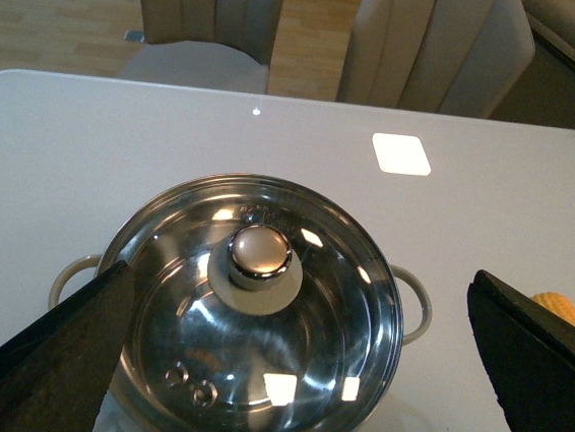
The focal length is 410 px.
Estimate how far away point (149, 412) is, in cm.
26.8
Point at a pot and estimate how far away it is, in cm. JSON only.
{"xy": [261, 307], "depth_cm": 27.9}
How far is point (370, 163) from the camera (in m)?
0.66
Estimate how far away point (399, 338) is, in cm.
31.8
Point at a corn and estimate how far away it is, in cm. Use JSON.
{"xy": [555, 302], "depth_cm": 46.3}
